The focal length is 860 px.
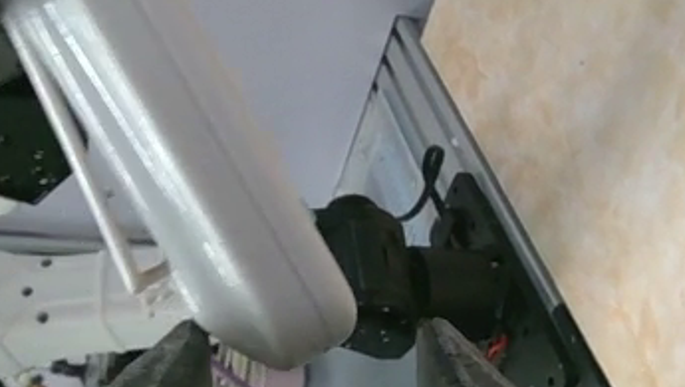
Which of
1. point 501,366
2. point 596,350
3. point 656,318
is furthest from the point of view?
point 501,366

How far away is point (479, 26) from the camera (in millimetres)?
643

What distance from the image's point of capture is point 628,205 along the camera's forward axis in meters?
0.467

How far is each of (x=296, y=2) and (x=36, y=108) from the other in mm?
487

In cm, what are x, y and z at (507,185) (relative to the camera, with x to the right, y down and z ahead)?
(11.2, -0.5, 58.9)

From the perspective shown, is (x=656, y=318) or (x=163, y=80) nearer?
(x=163, y=80)

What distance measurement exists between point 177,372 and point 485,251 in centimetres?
48.0

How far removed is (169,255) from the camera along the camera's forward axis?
127 mm

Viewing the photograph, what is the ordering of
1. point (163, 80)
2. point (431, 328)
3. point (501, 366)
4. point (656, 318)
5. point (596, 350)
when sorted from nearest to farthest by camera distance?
point (163, 80), point (431, 328), point (656, 318), point (596, 350), point (501, 366)

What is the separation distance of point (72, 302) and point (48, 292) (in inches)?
0.60

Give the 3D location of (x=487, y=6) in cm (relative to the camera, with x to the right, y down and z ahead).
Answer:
(10.6, -13.6, 63.2)

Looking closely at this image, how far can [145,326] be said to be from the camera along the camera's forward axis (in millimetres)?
501

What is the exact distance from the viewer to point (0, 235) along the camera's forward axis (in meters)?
0.828

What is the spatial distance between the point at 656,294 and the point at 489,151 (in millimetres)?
201

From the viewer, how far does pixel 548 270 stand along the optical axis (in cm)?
53.3

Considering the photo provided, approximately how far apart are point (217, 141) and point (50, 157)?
0.224 meters

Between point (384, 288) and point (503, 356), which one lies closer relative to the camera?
point (384, 288)

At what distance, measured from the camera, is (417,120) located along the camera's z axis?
72.5 cm

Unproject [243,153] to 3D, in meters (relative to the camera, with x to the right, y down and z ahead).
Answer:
(-0.014, -0.005, 0.119)

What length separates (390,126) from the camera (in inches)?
30.40

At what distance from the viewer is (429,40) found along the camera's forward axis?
2.365ft

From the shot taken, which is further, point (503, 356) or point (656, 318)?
point (503, 356)
